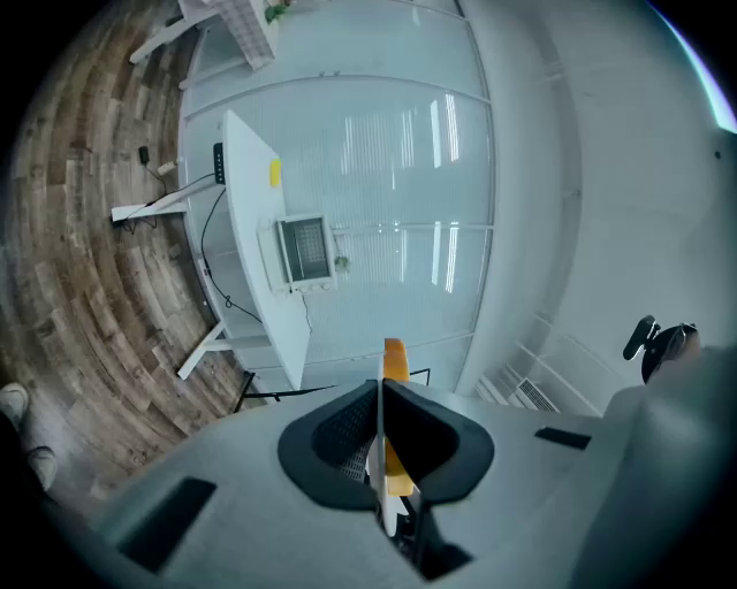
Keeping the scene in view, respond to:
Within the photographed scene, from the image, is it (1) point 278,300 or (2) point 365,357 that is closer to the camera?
(1) point 278,300

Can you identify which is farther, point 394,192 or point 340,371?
point 340,371

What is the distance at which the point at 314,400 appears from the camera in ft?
0.247

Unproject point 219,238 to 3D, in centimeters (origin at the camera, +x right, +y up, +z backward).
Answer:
(-108.4, 39.0, -96.8)

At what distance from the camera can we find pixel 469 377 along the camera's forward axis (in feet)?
6.892

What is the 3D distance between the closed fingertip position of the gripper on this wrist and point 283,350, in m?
0.752

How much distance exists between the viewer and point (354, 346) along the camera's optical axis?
5.025 ft

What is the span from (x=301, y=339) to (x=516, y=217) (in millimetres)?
2015

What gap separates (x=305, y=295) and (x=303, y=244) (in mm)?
385

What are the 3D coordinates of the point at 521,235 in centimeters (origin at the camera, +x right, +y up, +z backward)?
(142.0, 56.0, -132.0)

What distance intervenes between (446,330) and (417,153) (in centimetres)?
155.2

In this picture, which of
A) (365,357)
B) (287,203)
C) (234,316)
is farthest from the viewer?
(365,357)

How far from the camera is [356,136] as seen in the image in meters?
0.870

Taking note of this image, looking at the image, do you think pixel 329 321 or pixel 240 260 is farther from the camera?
pixel 329 321

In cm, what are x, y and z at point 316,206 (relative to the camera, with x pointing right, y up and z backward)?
(-36.1, 56.0, -101.9)

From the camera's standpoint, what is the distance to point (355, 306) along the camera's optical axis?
136.7 cm

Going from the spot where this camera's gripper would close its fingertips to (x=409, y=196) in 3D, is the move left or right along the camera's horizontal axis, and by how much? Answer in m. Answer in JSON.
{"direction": "right", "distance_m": 0.244}

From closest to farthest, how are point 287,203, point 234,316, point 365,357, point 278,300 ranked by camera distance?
point 278,300
point 287,203
point 234,316
point 365,357

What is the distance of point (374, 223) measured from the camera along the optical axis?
1.131 m

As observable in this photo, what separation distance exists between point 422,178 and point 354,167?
46.6cm

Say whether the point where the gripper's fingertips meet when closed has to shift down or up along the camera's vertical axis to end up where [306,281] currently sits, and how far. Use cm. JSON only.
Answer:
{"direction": "up", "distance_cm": 12.0}

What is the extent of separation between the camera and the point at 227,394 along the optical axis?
1.027 m

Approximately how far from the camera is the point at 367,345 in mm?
1552

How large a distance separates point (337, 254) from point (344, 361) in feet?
3.450

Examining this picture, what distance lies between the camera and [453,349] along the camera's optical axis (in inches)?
70.50

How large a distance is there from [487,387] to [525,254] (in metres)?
1.878

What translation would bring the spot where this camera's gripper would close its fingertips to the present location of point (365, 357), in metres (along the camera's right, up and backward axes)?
(-0.074, -0.559, -1.498)
